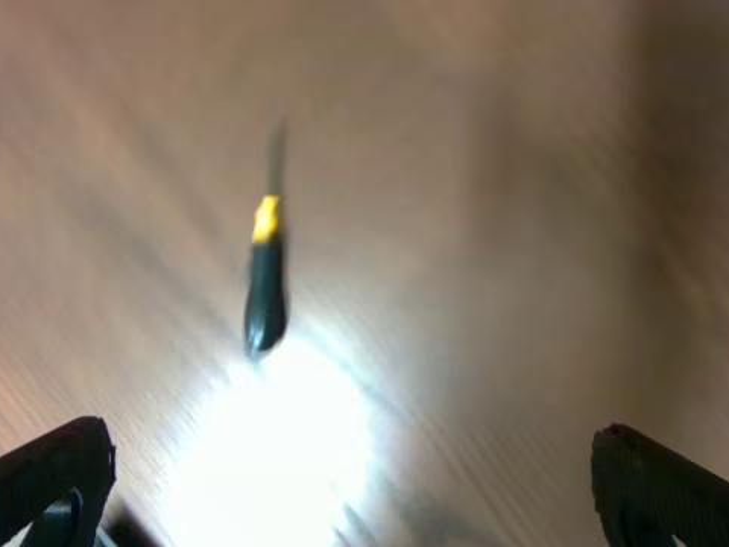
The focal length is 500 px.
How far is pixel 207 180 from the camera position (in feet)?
1.080

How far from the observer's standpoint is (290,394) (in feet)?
1.080

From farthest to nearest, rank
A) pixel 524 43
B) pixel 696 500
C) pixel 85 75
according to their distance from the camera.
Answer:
1. pixel 85 75
2. pixel 524 43
3. pixel 696 500

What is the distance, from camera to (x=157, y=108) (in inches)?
13.02

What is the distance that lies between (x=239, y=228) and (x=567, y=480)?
26.6cm

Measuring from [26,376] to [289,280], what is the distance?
0.690 feet

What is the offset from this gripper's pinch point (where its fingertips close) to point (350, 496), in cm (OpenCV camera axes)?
(-0.7, 11.5, 23.2)

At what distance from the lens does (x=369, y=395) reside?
323 mm

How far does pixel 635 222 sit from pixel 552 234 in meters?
0.049

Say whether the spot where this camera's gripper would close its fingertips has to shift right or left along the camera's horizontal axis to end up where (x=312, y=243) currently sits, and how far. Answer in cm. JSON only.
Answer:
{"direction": "left", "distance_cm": 3.2}

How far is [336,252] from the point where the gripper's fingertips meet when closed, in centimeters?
23.2

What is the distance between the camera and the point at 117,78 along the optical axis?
0.333m

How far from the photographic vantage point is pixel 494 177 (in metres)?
0.308

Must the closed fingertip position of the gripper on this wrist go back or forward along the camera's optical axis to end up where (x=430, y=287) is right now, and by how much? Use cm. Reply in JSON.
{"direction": "forward", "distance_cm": 22.0}

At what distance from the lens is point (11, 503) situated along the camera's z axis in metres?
0.068

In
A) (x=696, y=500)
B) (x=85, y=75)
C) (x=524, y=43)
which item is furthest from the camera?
(x=85, y=75)

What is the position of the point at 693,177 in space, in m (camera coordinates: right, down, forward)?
(0.196, -0.057, 0.295)

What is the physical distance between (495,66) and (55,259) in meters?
0.326

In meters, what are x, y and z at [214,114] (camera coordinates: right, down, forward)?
(-0.100, -0.106, 0.327)

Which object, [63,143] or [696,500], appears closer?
[696,500]

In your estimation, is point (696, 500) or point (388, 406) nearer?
point (696, 500)

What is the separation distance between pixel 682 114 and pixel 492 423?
0.718ft

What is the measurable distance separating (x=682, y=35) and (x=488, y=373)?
0.762 ft

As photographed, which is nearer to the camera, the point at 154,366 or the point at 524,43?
the point at 524,43

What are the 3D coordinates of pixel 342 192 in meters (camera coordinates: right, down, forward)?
(-0.014, -0.052, 0.319)

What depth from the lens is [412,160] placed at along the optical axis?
31.3 cm

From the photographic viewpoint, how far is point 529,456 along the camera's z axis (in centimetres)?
31.3
